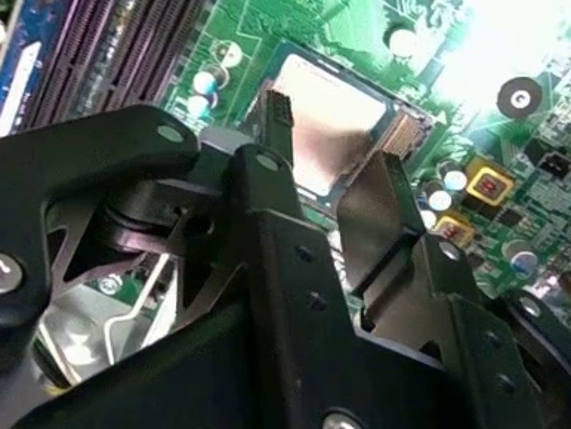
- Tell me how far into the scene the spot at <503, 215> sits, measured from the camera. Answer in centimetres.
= 18.1
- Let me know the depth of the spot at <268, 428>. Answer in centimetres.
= 6.7
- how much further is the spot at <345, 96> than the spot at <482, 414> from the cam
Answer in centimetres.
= 7.9
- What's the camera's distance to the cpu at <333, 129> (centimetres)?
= 16.3
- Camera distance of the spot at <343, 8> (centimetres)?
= 15.3
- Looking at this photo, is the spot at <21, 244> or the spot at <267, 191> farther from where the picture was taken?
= spot at <267, 191>
